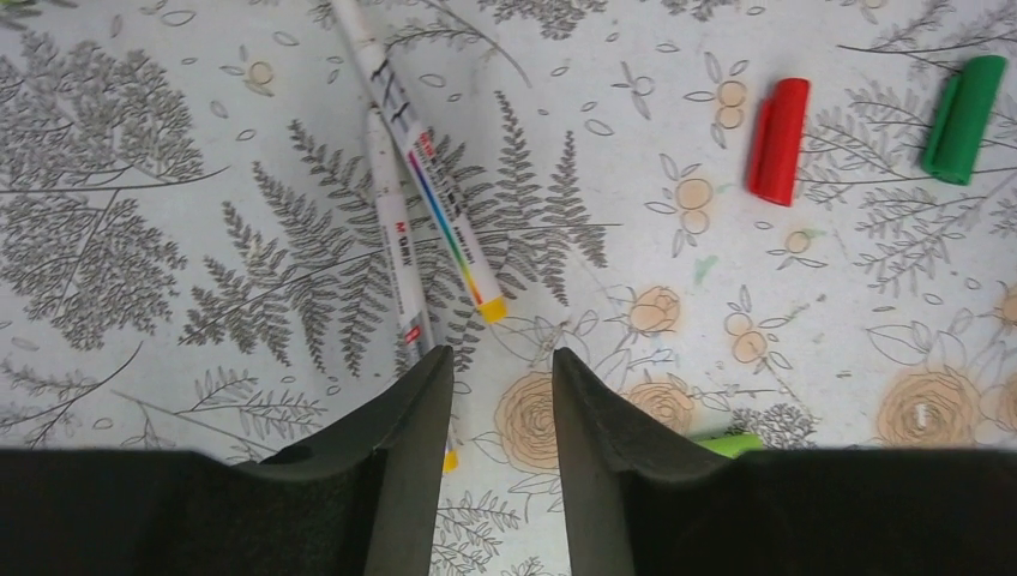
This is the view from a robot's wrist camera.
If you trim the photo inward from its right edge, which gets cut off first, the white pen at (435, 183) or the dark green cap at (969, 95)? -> The dark green cap.
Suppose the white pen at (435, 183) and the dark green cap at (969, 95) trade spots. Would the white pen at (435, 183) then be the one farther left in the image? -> No.
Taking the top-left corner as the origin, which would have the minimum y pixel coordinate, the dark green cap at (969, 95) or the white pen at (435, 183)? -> The dark green cap.
